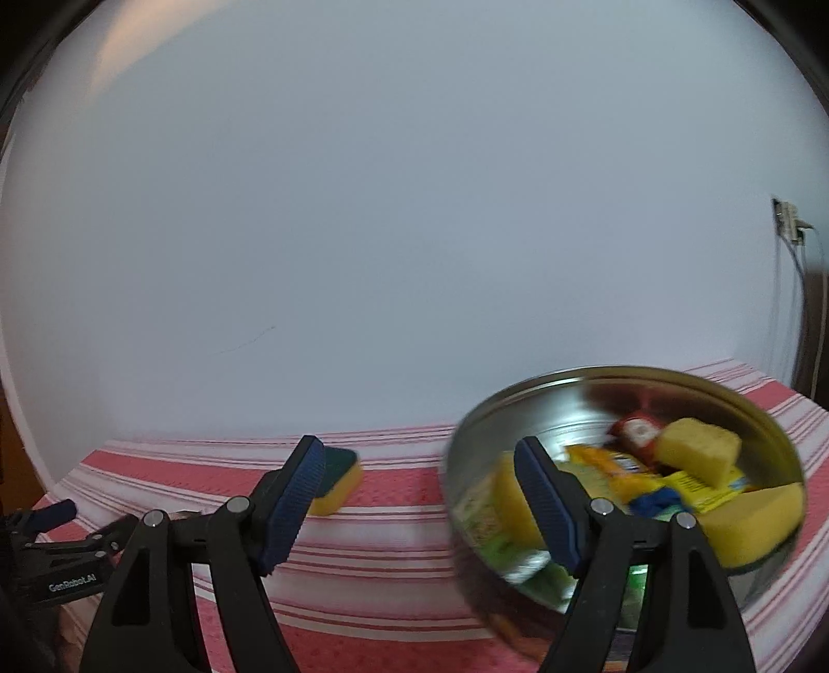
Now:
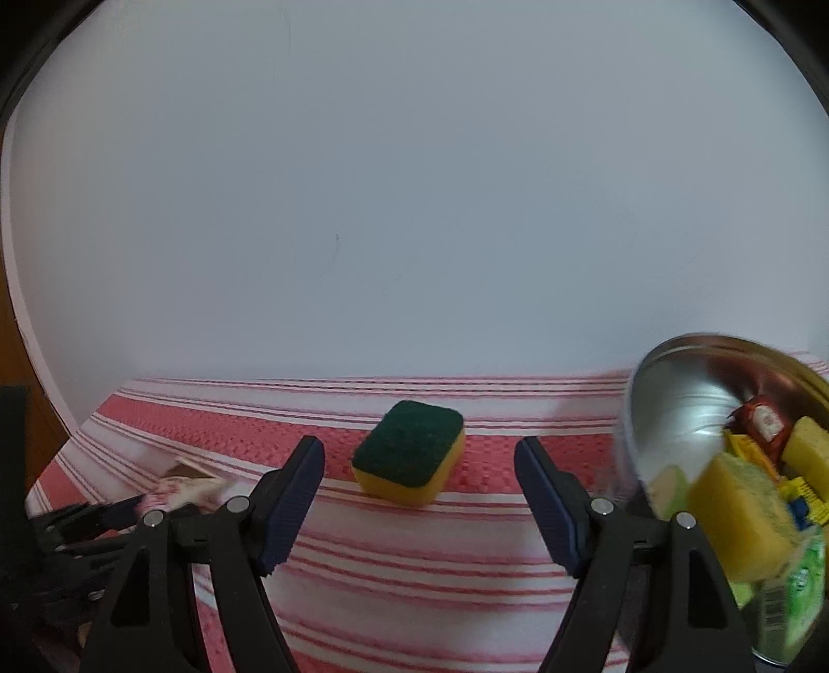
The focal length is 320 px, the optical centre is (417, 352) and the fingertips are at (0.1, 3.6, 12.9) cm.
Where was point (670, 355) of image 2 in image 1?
[538, 392]
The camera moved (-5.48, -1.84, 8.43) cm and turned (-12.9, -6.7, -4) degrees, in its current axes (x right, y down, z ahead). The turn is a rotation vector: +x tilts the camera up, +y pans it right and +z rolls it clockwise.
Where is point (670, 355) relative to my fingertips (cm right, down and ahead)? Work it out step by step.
In image 1: (538, 392)
Lens distortion: too large to triangulate
Depth by eye ≈ 19.0 cm
Right of the camera ≈ 19.6 cm
Down from the camera ≈ 0.3 cm
Offset = (right, down, depth) - fingertips = (19.6, 0.3, 19.0) - (0.1, 3.6, 12.9) = (19.5, -3.3, 6.1) cm
Between the fingers? no
